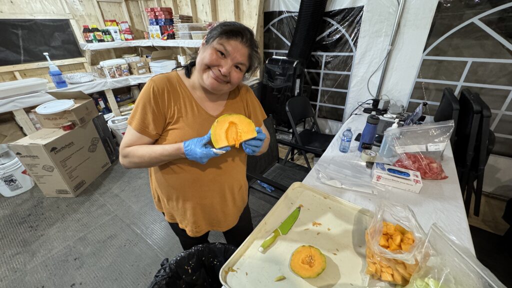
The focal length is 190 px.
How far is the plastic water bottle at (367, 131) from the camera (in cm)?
141.3
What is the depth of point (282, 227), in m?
0.783
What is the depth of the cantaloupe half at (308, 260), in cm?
66.0
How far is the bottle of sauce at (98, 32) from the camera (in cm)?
272.1
